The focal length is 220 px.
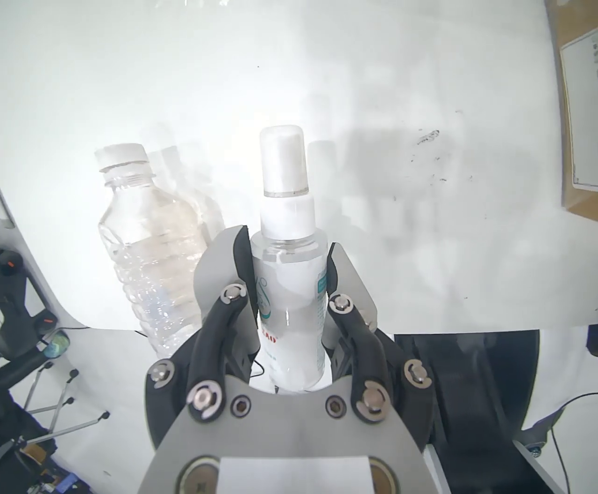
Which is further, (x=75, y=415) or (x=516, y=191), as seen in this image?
(x=75, y=415)

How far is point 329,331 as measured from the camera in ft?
0.297

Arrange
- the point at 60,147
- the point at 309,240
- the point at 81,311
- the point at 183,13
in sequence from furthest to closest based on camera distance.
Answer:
the point at 81,311
the point at 60,147
the point at 183,13
the point at 309,240

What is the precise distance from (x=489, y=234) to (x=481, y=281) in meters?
0.036

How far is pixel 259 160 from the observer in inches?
6.13

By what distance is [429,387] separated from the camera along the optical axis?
6.6cm

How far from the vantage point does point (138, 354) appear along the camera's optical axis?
1.312 meters

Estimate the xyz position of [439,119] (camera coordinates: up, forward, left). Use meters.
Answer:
(0.076, 0.125, -0.087)

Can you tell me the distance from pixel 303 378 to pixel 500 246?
0.510 feet

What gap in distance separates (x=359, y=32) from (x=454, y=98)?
0.213ft

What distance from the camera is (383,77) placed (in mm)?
123

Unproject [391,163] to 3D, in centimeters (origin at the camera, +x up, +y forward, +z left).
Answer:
(5.5, 14.0, -6.4)

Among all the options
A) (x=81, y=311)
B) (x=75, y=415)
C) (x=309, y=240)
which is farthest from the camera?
(x=75, y=415)

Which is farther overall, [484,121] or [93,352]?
[93,352]

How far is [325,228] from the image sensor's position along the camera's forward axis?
165 mm

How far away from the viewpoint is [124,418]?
1.712 m

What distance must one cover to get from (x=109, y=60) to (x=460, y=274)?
299 millimetres

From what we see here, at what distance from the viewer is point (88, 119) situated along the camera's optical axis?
0.559 ft

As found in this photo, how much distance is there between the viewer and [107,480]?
7.247 feet

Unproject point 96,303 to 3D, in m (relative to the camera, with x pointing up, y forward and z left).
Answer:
(-0.066, 0.261, 0.237)

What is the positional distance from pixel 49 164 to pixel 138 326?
190 mm

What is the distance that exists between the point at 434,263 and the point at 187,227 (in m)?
0.184

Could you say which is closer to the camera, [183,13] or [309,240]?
[309,240]
